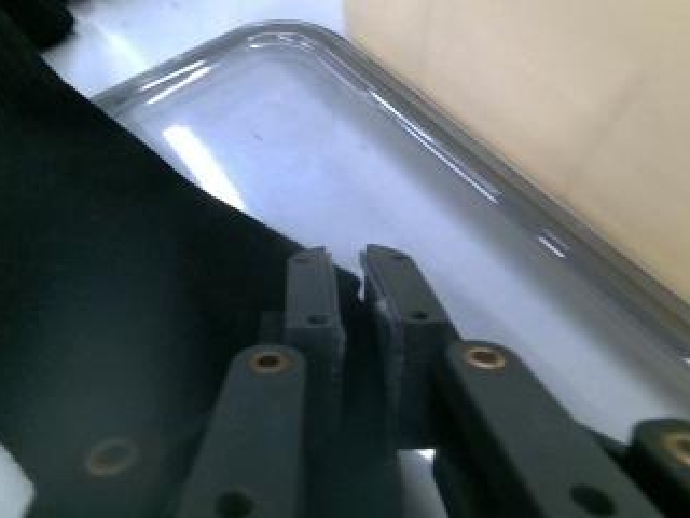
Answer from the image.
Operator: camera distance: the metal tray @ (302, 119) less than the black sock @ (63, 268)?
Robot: No.
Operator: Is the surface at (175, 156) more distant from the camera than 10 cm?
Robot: Yes.
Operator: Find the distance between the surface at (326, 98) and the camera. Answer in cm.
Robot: 15.9 cm.
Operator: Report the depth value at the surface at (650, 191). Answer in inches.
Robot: Depth: 4.4 in.
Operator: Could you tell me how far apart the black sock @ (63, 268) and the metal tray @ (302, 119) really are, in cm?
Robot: They're about 8.7 cm apart.
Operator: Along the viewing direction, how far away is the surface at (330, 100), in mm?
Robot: 159 mm.
